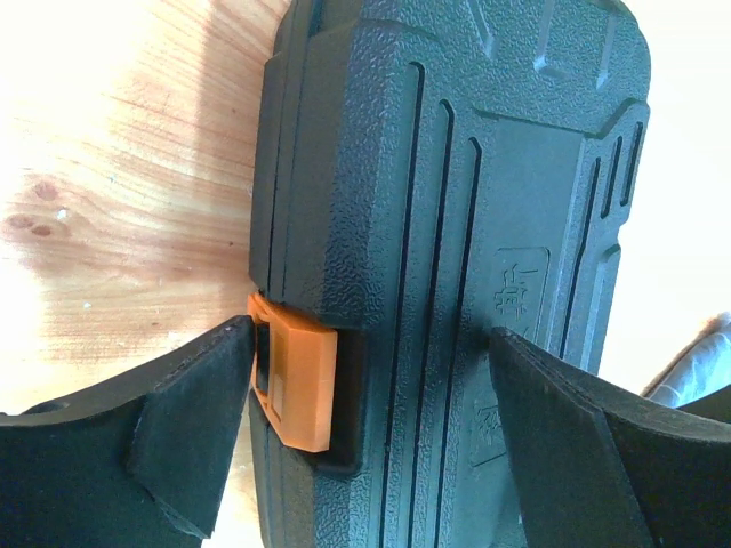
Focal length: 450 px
Measured from the fingertips, the orange latch is 3.7 centimeters away.
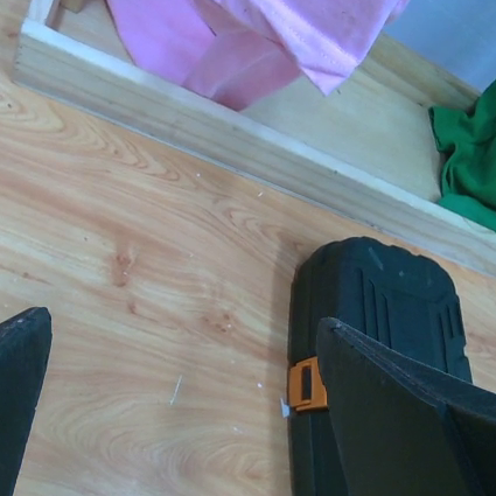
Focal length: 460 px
Measured from the fingertips, the small orange latch is 21.5 centimeters away.
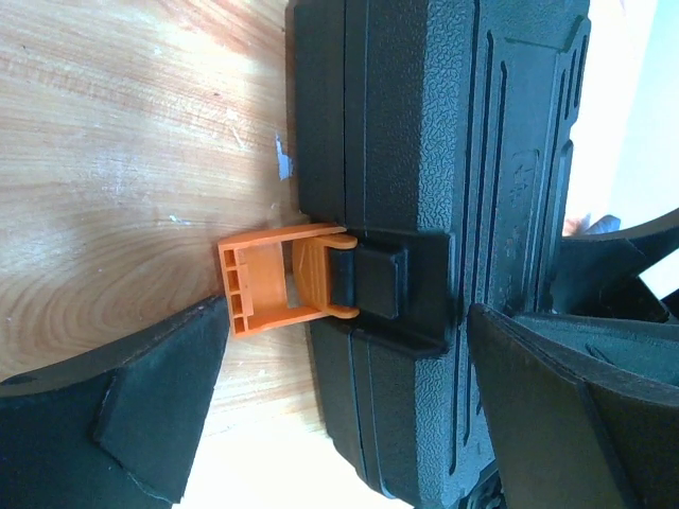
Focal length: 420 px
Measured from the fingertips, the orange latch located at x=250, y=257 is 3.8 centimeters away.
